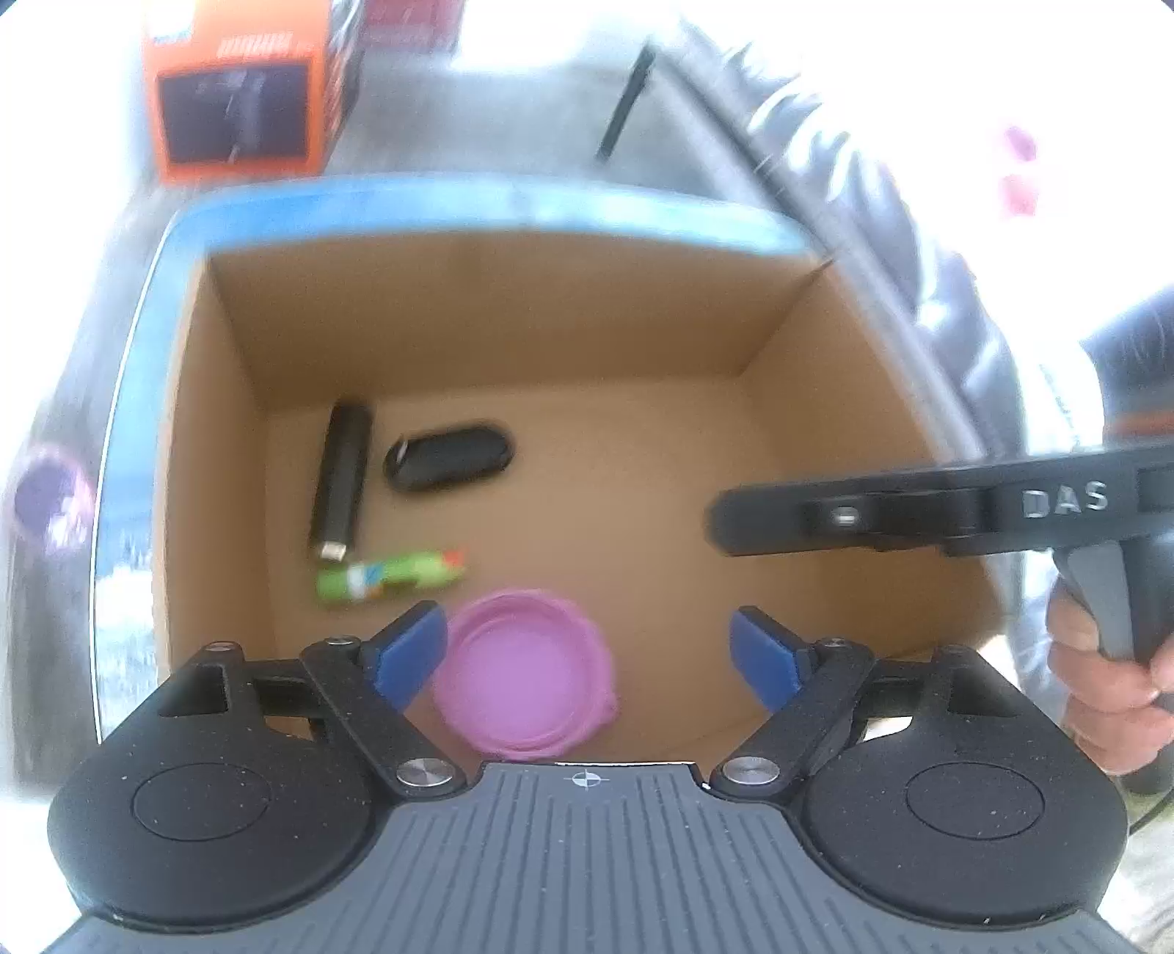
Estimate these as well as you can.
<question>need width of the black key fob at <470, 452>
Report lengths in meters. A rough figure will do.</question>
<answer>0.03 m</answer>
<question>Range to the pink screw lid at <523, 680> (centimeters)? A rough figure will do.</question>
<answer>21 cm</answer>
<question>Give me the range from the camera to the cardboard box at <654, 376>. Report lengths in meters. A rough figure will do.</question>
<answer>0.32 m</answer>
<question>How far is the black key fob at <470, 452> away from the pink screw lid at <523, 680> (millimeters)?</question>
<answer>110 mm</answer>
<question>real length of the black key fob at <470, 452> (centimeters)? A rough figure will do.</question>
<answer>6 cm</answer>
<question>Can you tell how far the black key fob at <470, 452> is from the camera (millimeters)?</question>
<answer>258 mm</answer>
